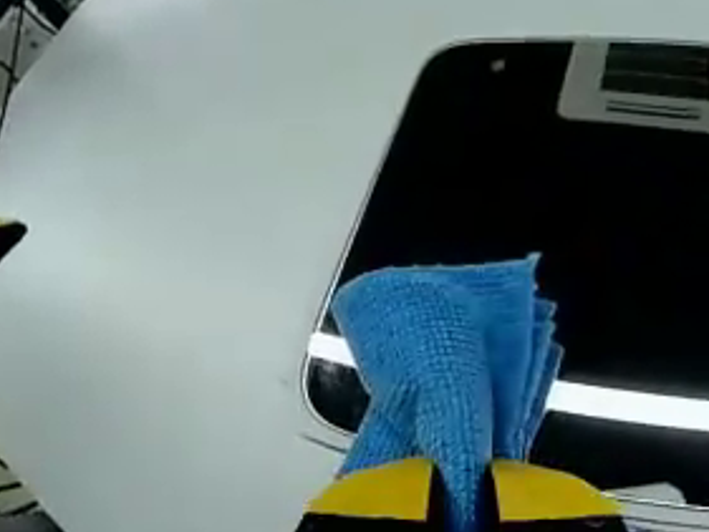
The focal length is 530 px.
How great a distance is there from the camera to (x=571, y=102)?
0.580 feet

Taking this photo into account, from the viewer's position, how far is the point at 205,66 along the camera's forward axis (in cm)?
31.5

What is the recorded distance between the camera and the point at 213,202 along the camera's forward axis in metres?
0.243

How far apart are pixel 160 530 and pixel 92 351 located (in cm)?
9.9

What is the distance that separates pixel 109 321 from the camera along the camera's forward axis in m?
0.240

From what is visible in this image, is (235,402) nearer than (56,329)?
Yes

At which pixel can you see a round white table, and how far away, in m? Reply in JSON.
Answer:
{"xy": [351, 16], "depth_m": 0.273}

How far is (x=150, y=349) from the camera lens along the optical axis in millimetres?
218

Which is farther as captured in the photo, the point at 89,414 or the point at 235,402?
the point at 89,414

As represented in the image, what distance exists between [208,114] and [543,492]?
261mm

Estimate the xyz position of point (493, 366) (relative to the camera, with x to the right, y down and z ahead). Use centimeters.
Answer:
(3.2, 2.4, 12.0)

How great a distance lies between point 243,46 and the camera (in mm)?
307

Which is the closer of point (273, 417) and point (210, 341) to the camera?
point (273, 417)

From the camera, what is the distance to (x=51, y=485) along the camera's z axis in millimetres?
210

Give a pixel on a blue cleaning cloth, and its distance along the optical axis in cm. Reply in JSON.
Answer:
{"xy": [450, 349], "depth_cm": 11.7}

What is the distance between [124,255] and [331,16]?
17.5 centimetres

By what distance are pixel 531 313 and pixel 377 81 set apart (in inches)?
5.93

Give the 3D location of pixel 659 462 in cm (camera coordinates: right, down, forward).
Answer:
(7.6, 5.3, 11.4)

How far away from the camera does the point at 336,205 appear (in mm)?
209
